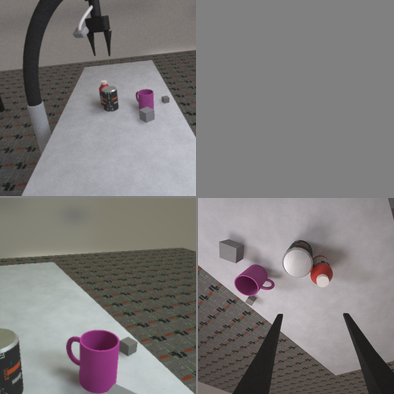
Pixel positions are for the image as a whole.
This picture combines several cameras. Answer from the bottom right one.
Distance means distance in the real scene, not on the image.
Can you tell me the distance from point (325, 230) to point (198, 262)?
1.433ft

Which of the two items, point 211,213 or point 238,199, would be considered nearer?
point 238,199

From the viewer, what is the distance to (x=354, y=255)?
35.0cm

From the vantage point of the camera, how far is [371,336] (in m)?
0.551

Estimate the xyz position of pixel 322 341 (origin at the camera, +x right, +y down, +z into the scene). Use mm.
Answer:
(144, 247, 611)

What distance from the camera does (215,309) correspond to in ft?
5.905

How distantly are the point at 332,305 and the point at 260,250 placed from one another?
0.335 m

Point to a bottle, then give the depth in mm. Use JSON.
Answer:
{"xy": [321, 271], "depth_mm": 284}

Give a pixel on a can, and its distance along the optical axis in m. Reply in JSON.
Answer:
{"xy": [298, 259], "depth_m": 0.269}

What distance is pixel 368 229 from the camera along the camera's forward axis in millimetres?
308

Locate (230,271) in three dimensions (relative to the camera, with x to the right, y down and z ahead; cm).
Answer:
(-22.9, -8.7, 43.3)

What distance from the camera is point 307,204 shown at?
297 mm

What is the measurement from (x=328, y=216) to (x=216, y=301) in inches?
73.35

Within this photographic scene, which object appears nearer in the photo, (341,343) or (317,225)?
(317,225)

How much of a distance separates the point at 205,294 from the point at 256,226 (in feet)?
5.613

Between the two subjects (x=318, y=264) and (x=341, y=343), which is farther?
(x=341, y=343)

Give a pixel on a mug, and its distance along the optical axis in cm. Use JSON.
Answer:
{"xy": [249, 284], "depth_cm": 41.2}

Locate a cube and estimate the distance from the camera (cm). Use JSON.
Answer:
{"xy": [231, 251], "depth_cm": 34.3}

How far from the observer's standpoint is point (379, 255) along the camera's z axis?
340 millimetres

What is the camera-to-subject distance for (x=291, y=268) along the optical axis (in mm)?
283

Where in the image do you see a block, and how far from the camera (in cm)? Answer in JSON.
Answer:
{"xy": [250, 300], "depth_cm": 46.1}

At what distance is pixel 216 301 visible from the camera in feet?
5.588
